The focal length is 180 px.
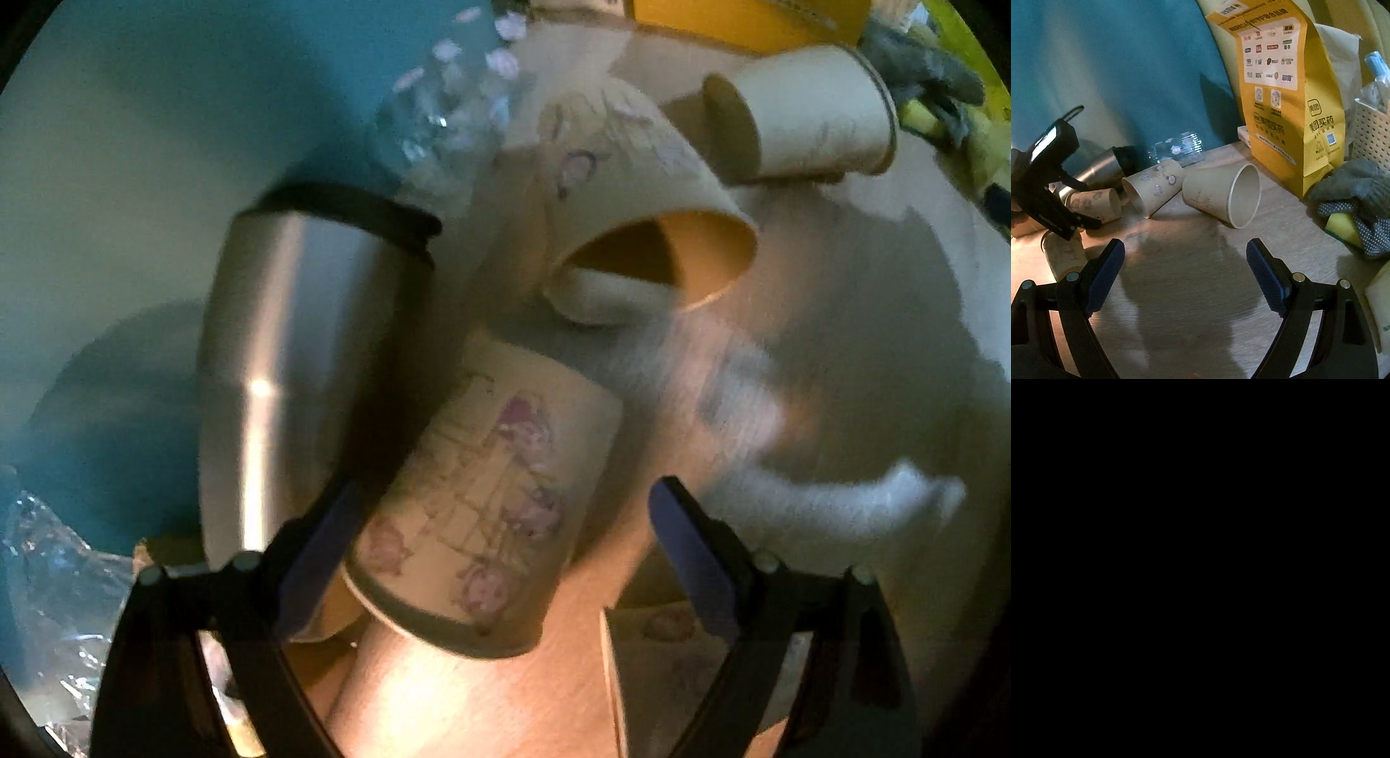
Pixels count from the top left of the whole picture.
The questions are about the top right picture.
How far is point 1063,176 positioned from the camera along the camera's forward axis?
0.736ft

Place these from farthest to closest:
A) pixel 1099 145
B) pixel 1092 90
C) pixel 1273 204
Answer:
pixel 1099 145 > pixel 1092 90 > pixel 1273 204

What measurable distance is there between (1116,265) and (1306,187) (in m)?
0.217

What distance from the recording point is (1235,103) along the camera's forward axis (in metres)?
0.361

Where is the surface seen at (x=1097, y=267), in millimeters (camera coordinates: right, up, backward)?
(-52, -40, -74)

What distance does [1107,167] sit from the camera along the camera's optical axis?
0.295 meters

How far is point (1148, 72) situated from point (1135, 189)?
22.8cm

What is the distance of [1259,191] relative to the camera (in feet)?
0.727

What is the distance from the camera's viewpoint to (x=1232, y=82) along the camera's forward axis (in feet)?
1.076

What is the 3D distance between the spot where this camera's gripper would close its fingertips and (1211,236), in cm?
8.6

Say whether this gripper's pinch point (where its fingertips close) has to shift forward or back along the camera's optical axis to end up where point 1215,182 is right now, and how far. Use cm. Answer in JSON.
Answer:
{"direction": "forward", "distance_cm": 6.3}

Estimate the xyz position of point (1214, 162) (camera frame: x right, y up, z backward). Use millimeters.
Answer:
(28, 51, -344)

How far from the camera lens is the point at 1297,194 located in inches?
8.56

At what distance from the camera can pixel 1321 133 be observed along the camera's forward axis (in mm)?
168

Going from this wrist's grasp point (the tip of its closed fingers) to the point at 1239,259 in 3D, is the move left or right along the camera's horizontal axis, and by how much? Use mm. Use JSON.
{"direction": "right", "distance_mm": 50}

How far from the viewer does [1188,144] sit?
32.5 centimetres

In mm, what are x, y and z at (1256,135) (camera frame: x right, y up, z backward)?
(90, 85, -267)

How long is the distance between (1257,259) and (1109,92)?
1.198 feet

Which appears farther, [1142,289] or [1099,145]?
[1099,145]

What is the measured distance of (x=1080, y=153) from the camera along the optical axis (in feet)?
1.140

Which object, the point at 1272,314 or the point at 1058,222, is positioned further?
the point at 1058,222

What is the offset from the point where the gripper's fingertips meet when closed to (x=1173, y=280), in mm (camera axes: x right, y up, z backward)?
(-19, -61, -45)

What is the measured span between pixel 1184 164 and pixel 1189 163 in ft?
0.039

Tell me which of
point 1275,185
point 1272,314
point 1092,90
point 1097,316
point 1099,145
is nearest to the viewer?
point 1272,314

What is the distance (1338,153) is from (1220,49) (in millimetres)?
288

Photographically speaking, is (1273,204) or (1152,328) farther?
(1273,204)

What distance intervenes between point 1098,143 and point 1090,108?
85 mm
